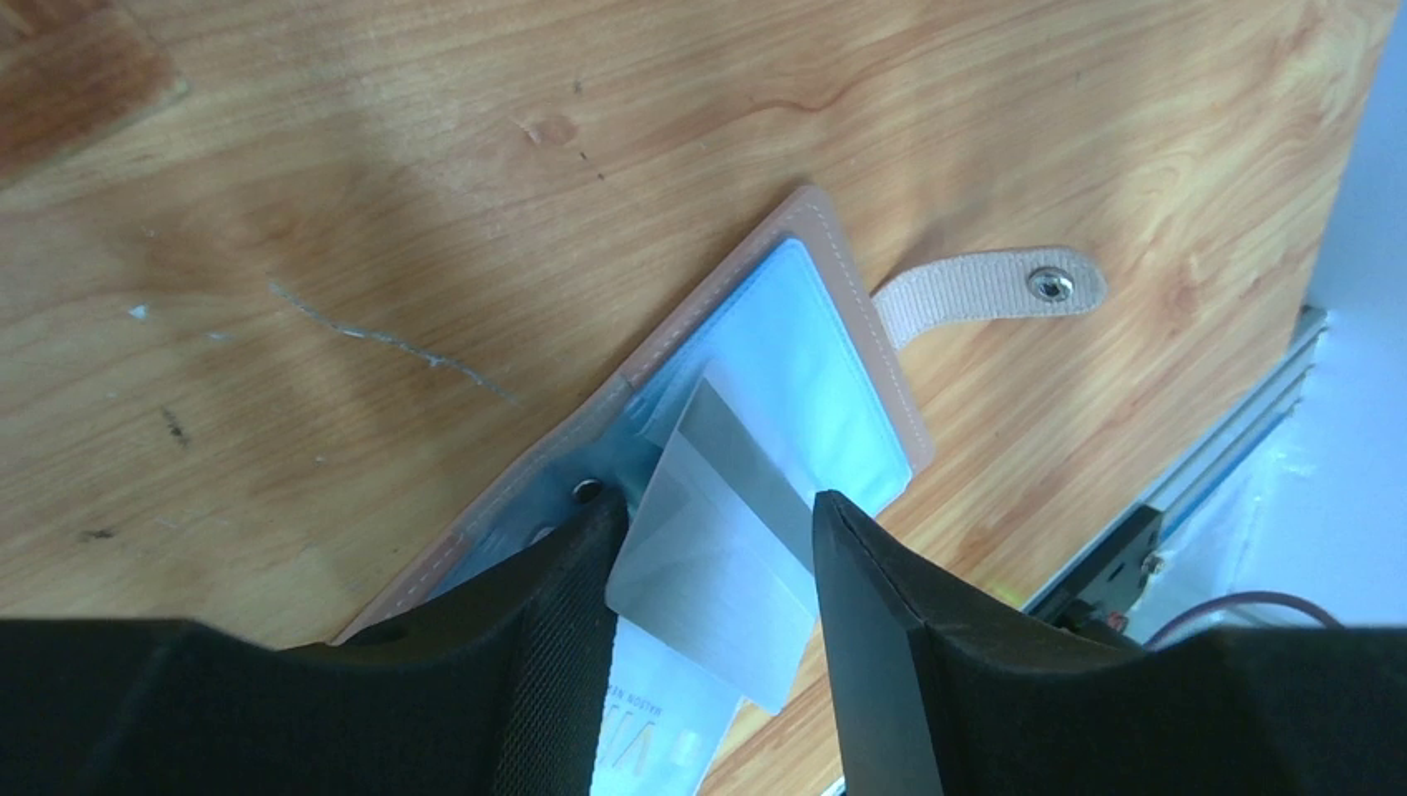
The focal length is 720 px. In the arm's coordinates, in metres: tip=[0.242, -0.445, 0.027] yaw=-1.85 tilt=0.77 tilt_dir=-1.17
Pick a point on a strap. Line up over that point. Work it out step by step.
Strap: pixel (1012, 282)
Going straight down, the gripper lands at: (701, 486)
Offset right in the image ≈ 0.083 m
Offset up in the image ≈ 0.035 m
Image right, in the arm's axes = (cos(yaw), sin(yaw)) = (cos(-1.85), sin(-1.85)) = (-0.276, -0.961)
Image up, in the arm's axes = (-sin(yaw), cos(yaw)) = (0.961, -0.276)
Move = offset right * image right + offset up * image up = 0.083 * (-0.276, -0.961) + 0.035 * (0.961, -0.276) = (0.011, -0.089) m
Target = tip + move = (0.242, -0.445) + (0.011, -0.089) = (0.253, -0.534) m
Distance to move = sqrt(0.011^2 + (-0.089)^2) = 0.090 m
Lined up to begin with (within 0.02 m)? 0.090 >= 0.02, so no
